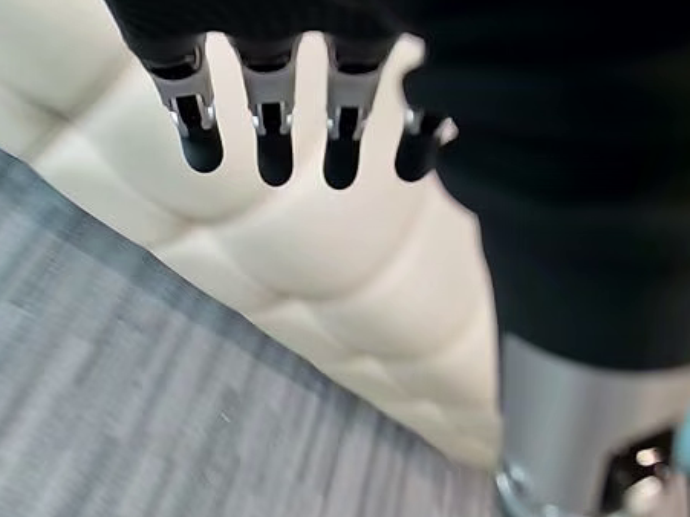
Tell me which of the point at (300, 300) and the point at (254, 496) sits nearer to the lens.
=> The point at (300, 300).
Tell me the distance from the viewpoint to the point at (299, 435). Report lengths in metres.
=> Approximately 0.891 m.
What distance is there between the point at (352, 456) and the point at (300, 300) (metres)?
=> Approximately 0.466 m.
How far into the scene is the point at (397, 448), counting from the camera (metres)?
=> Approximately 1.082 m.
